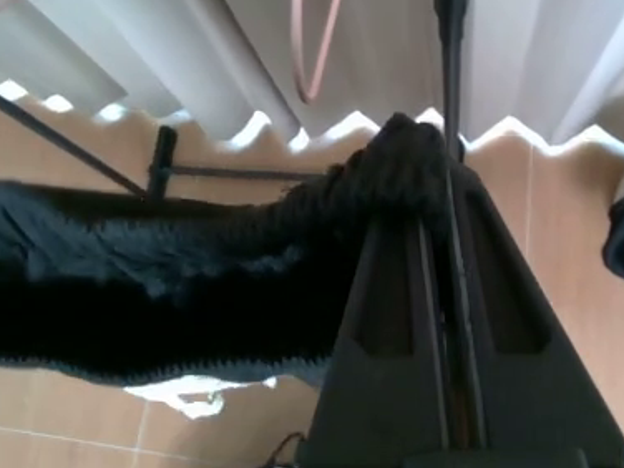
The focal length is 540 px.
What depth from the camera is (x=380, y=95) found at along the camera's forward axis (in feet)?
3.699

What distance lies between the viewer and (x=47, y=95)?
5.212 ft

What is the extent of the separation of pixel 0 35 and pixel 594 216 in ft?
4.599

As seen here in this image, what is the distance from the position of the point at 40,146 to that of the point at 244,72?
83.0cm

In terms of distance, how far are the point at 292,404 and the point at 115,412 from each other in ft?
1.391

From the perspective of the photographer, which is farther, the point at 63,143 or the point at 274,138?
the point at 274,138

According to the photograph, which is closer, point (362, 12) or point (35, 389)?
point (362, 12)

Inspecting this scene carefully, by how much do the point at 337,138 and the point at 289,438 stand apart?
73.0cm

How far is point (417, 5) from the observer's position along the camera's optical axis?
92.7cm

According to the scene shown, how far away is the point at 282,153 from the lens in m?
1.442

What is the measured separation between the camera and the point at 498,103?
46.15 inches

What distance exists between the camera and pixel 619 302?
1.138m

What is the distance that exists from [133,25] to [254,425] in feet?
2.848

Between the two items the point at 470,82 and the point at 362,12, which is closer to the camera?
the point at 362,12

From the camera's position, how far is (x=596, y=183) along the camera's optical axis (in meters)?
1.215

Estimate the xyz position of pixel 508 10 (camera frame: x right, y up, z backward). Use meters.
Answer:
(0.333, 0.378, -0.871)

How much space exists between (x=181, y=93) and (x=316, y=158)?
363mm

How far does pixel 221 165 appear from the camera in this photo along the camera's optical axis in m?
1.478

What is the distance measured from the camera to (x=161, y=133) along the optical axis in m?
1.522

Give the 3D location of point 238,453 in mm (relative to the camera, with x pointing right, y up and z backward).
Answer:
(-157, -489, -1272)

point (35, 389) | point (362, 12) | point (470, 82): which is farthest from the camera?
point (35, 389)

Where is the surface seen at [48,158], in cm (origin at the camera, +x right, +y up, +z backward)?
(-71.6, 21.1, -161.8)

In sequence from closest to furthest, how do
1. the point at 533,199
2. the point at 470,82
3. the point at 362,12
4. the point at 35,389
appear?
the point at 362,12 < the point at 470,82 < the point at 533,199 < the point at 35,389
